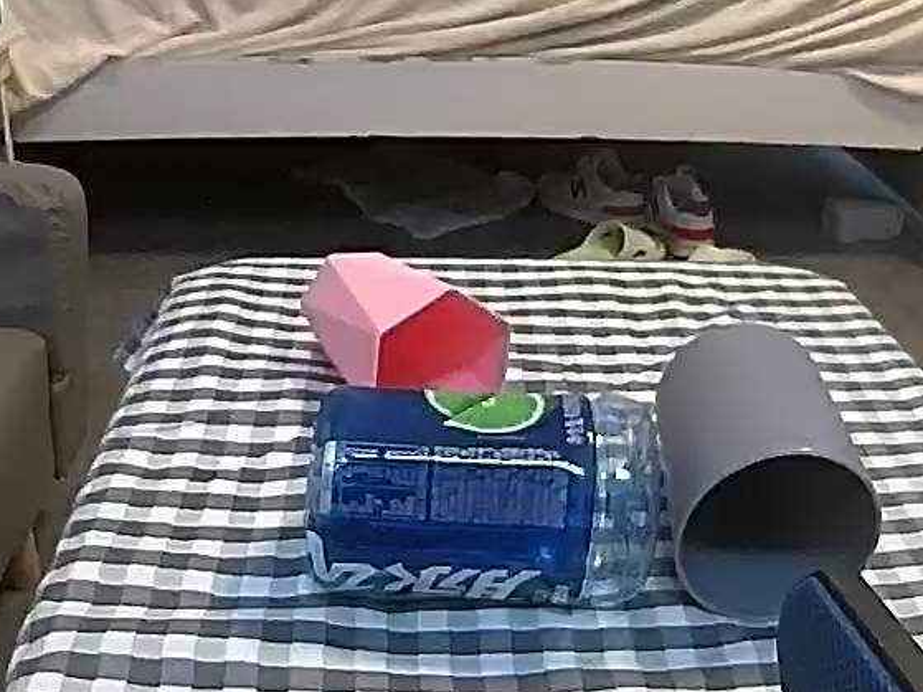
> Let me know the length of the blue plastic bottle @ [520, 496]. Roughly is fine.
Best guess, 4in.
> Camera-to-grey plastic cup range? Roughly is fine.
About 14in.
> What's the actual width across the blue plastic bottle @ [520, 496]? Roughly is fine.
I'd estimate 3in.
